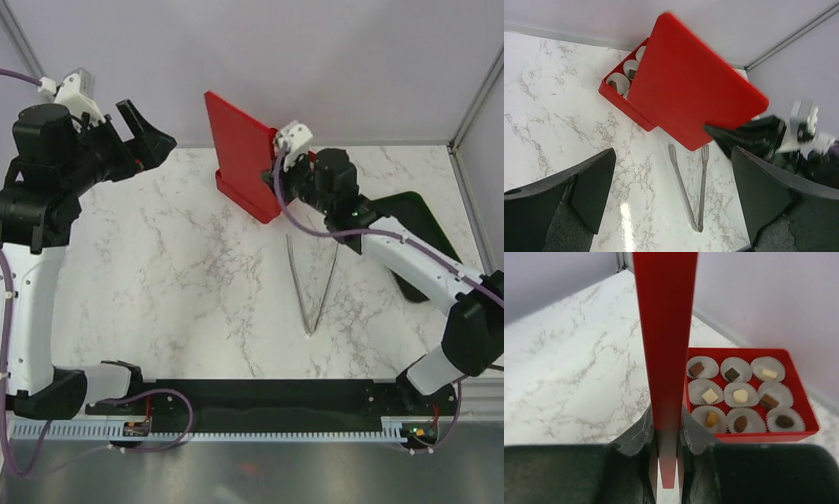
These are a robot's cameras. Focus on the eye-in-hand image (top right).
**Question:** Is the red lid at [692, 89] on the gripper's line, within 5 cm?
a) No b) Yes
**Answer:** a)

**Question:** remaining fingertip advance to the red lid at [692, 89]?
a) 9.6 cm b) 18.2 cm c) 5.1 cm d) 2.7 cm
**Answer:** b)

